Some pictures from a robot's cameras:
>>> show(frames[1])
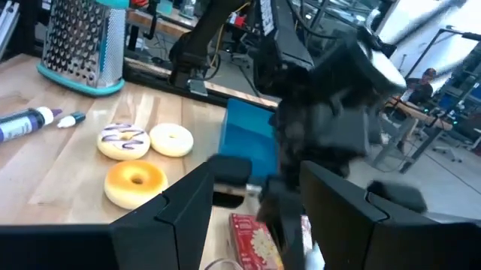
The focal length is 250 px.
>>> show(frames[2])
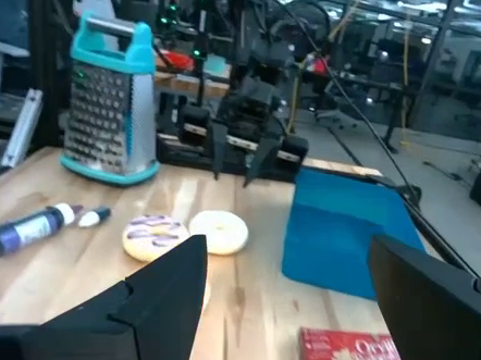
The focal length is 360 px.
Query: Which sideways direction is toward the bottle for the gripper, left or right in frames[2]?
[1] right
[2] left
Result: [2]
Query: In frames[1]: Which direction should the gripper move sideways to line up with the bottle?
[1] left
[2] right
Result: [1]
